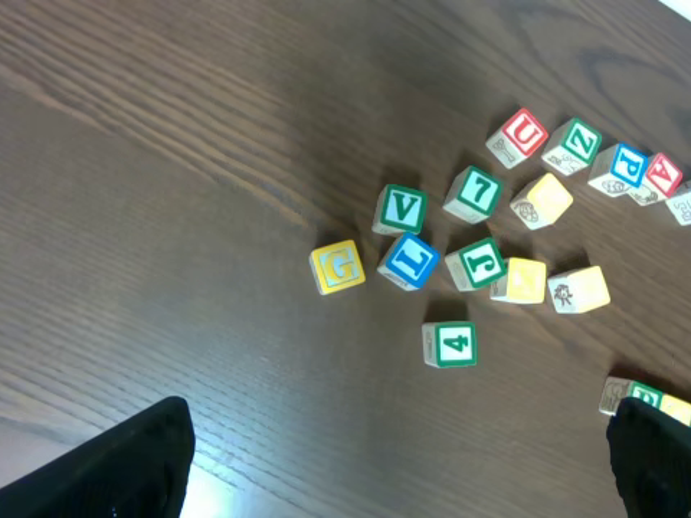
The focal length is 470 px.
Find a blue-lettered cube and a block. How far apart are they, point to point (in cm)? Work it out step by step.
Blue-lettered cube: pixel (412, 258), depth ≈ 32.6 cm
Block: pixel (334, 261), depth ≈ 31.3 cm
Difference in the image plane ≈ 5.2 cm
Depth difference = 32.6 - 31.3 = 1.3 cm
Distance = √(difference in the image plane² + depth difference²) = √(5.2² + 1.3²) = 5.4 cm
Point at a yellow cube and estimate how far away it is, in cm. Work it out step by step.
Location: (517, 288)
Edges: (499, 279), (545, 282)
Span in the image = √((545 - 499)² + (282 - 279)²) = 46 px
Actual span ≈ 3.5 cm
Depth = focal length · actual span / span in the image = 470 · 3.5 / 46 = 35.8 cm
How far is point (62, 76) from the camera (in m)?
0.315
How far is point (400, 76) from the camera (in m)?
0.375
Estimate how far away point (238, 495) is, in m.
0.311
